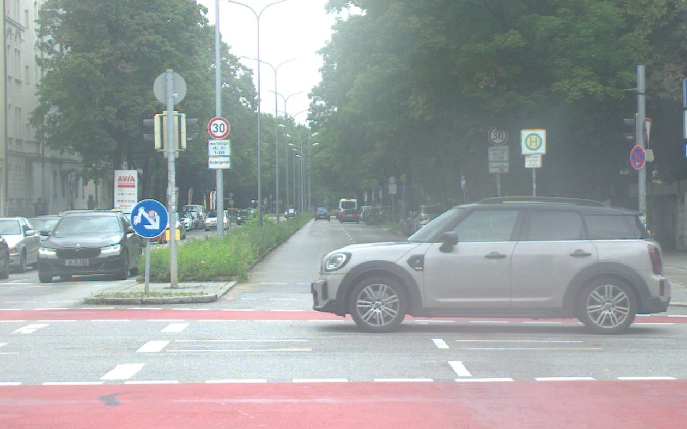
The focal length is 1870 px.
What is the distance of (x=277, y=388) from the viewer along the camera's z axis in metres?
15.5

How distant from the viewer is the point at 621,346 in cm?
1989

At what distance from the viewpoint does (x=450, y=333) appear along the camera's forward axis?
21592 mm

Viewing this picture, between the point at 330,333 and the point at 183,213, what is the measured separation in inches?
311

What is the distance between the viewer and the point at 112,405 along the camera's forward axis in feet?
46.3

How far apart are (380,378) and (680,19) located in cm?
3322

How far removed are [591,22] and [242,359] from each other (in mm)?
30011

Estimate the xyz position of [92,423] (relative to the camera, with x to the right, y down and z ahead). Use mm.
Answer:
(-1749, 1446, 12999)

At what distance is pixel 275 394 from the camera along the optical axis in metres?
14.9

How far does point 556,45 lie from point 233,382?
103 feet

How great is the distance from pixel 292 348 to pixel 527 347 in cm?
249

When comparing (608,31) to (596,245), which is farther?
(608,31)

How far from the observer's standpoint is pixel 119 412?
13.7m

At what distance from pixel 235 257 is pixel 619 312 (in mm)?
16343

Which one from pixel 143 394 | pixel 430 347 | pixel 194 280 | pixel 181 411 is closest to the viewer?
pixel 181 411

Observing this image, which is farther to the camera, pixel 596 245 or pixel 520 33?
pixel 520 33

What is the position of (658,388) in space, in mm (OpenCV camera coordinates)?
(2613, 1438, 15444)

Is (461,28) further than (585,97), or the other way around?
(585,97)

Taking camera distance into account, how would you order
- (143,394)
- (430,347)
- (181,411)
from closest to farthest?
(181,411) < (143,394) < (430,347)

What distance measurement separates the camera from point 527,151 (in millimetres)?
53924

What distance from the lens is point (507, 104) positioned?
1867 inches

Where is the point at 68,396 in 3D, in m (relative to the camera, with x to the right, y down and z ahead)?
(-2.22, 1.46, 15.05)

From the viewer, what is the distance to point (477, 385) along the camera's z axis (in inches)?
616
